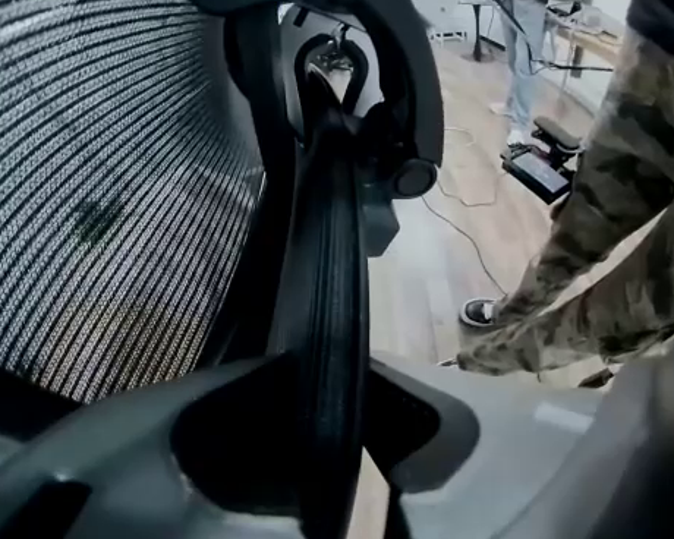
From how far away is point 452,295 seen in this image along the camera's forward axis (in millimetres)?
888

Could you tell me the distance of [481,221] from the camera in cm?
97.3

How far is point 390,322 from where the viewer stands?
91.0cm

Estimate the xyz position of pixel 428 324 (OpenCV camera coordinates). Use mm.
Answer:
(371, 227, 869)

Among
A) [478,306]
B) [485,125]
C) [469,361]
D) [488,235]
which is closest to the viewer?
[469,361]

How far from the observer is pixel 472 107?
130.8cm

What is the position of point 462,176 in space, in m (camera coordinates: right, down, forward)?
(0.717, -0.510, 1.099)

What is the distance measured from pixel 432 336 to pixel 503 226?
25.12 inches

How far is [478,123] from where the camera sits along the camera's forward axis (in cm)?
122.6

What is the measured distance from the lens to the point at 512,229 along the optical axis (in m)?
0.917

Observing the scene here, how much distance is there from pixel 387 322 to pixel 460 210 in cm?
67.5

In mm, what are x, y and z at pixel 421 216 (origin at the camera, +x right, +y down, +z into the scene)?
(432, -266, 1072)

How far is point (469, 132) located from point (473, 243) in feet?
2.894

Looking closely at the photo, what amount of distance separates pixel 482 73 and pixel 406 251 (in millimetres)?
2189

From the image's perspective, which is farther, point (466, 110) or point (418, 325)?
point (466, 110)

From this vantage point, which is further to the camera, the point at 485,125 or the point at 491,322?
the point at 485,125

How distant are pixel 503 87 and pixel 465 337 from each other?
218.3 centimetres

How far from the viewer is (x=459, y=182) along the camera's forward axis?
108.9cm

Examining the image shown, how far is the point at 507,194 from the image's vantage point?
98.7 centimetres

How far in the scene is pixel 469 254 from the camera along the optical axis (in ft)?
3.058

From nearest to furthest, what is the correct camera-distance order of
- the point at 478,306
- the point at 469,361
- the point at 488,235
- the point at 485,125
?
the point at 469,361, the point at 478,306, the point at 488,235, the point at 485,125

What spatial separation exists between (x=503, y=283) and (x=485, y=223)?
31.0 centimetres
